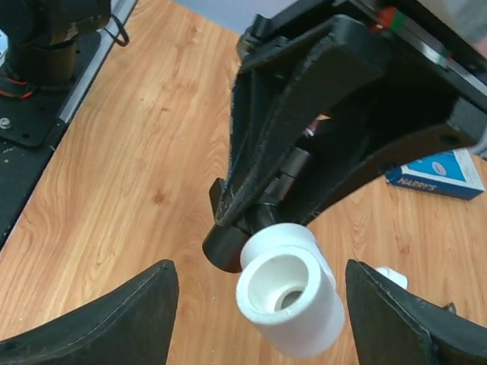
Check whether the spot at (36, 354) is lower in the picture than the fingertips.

Yes.

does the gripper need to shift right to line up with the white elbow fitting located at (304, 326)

Yes.

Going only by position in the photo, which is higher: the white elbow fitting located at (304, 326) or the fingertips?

The fingertips.

